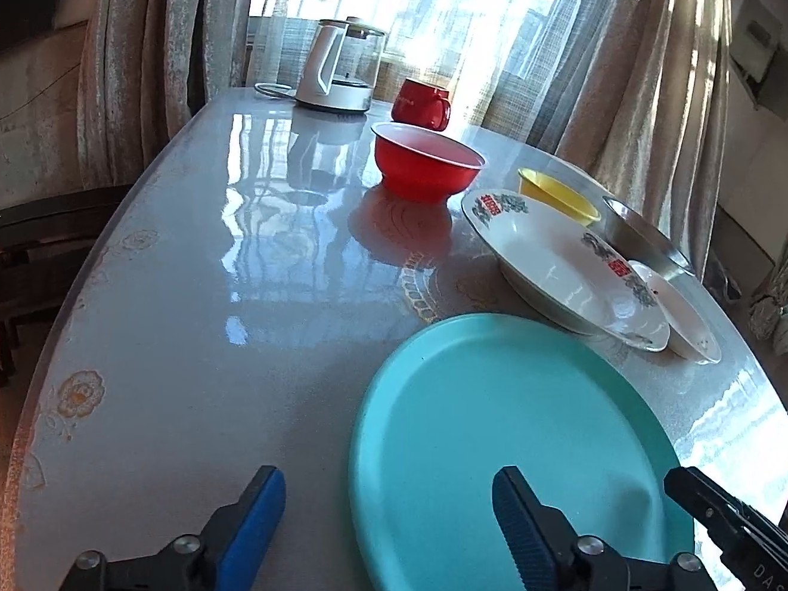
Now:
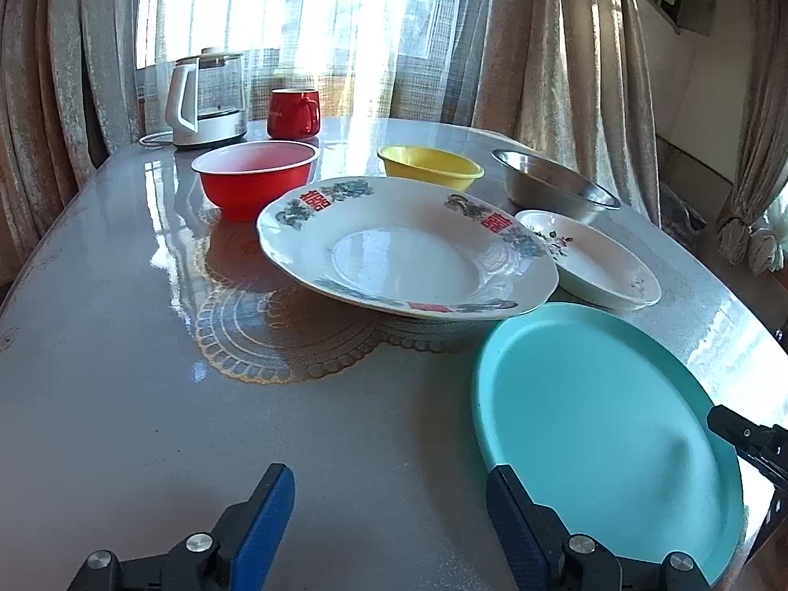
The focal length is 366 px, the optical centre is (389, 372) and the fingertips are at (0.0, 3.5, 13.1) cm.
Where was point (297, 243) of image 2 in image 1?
[489, 240]
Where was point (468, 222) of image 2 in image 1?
[598, 261]
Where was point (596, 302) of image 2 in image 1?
[676, 350]
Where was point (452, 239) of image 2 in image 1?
[584, 272]
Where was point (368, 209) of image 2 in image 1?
[524, 225]
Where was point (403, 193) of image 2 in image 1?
[550, 220]
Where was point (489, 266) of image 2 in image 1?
[618, 306]
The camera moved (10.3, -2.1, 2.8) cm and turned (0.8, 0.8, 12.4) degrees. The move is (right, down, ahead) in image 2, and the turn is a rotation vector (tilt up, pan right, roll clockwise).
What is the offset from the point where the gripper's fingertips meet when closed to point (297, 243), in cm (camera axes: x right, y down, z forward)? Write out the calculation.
Match in image 1: (489, 240)
Lens distortion: too large to triangulate
Depth ≈ 21.1 cm
Right of the camera ≈ -5.6 cm
Down from the camera ≈ -8.0 cm
From the fingertips = (right, down, depth) - fingertips = (-5.6, -8.0, 21.1) - (0.0, 3.5, 13.1) = (-5.6, -11.5, 8.0) cm
Is that point where the fingertips would close? no
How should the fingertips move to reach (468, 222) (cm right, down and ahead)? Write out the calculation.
Match in image 1: (598, 261)
Lens distortion: too large to triangulate
Depth ≈ 26.8 cm
Right of the camera ≈ 6.3 cm
Down from the camera ≈ -11.9 cm
From the fingertips = (right, down, depth) - fingertips = (6.3, -11.9, 26.8) - (0.0, 3.5, 13.1) = (6.3, -15.4, 13.7) cm
Is that point where the fingertips would close? no
